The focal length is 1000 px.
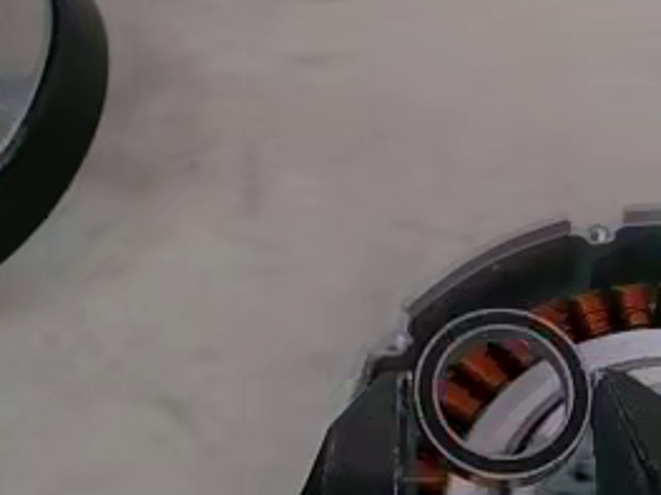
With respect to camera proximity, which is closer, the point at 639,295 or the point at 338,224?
the point at 639,295

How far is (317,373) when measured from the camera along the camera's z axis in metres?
0.158

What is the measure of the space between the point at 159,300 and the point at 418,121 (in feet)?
0.200

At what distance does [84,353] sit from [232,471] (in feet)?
0.119

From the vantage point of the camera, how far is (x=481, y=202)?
17.7 centimetres

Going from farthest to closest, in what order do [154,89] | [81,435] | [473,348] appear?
[154,89] > [81,435] > [473,348]

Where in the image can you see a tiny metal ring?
(431,383)

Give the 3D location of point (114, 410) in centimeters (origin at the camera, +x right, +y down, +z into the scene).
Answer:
(-3.4, 2.6, 15.9)

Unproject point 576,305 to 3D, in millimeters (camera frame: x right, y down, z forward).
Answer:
(32, 8, 127)

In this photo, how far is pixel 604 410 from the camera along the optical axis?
9.3 cm

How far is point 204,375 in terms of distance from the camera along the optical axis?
16.1 cm

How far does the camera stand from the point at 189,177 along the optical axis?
0.192 meters

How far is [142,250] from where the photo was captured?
0.181 meters

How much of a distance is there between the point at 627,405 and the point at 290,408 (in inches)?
2.90

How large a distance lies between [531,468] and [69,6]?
5.18 inches

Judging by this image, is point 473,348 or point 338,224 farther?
point 338,224

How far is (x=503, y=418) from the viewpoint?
0.349ft

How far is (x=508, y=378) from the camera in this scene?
0.111m
